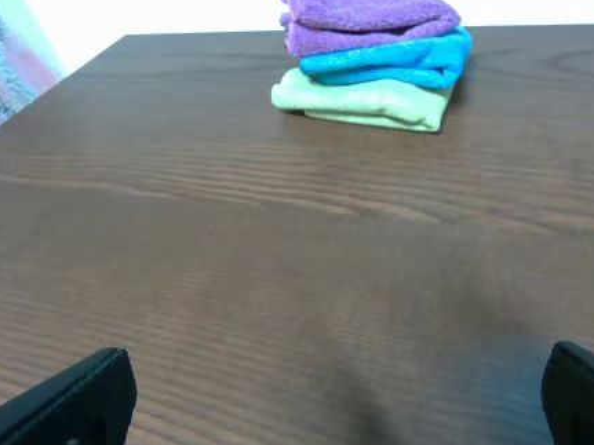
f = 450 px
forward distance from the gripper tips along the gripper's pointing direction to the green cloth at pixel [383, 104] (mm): 321
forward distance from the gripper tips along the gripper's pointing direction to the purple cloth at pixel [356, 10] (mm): 344
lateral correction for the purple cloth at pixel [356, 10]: right
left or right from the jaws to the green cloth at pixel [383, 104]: right
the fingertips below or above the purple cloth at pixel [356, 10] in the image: below
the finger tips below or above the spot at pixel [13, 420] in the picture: above
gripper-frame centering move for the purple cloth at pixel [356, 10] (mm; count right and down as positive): (22, -57)
